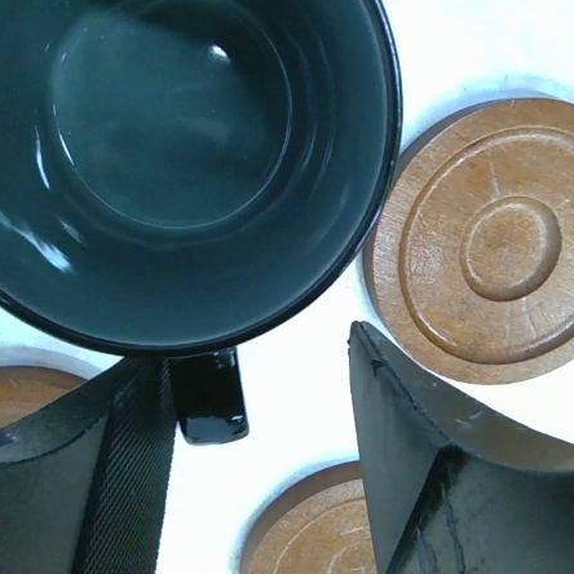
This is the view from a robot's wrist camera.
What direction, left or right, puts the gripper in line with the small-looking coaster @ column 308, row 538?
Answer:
right
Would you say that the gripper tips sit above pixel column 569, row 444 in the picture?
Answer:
yes
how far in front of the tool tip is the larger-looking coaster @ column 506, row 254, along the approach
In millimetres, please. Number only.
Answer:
59
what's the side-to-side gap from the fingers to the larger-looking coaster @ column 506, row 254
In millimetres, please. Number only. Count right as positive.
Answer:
91
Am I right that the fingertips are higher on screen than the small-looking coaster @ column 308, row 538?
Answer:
yes
